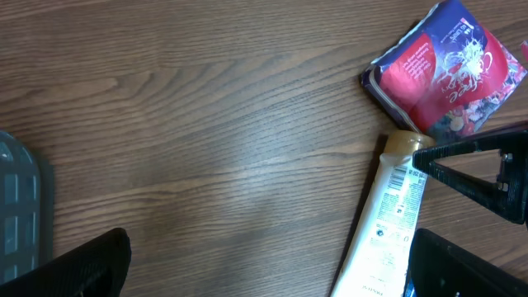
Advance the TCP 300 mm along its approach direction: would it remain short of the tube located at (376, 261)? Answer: no
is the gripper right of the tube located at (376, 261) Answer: no
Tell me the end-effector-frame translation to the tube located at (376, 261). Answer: 116 mm to the right, then 155 mm down, then 128 mm forward
